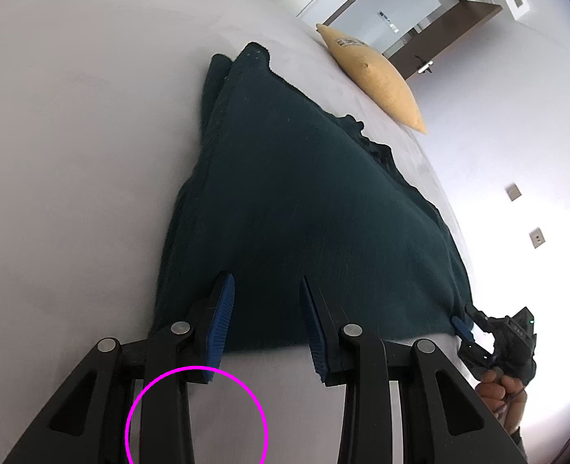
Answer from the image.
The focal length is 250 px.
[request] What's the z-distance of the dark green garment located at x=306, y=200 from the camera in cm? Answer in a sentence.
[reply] I'd estimate 17.8 cm.
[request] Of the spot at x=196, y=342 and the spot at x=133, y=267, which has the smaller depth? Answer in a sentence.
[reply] I'd say the spot at x=196, y=342.
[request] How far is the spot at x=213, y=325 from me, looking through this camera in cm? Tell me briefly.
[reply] About 7.6 cm from the camera.
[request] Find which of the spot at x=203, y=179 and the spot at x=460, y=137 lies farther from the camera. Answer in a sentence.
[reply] The spot at x=460, y=137 is further.
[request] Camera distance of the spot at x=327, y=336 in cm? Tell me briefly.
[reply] 7.9 cm or so.
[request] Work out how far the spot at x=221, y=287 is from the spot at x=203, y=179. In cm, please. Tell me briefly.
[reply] roughly 6.6 cm
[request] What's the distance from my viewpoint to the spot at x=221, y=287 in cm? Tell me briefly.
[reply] 10.0 cm or so.
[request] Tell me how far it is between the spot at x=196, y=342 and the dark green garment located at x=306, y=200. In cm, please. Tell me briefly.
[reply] Around 13.0 cm.
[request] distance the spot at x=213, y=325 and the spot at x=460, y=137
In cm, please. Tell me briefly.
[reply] Straight line: 246.2 cm.
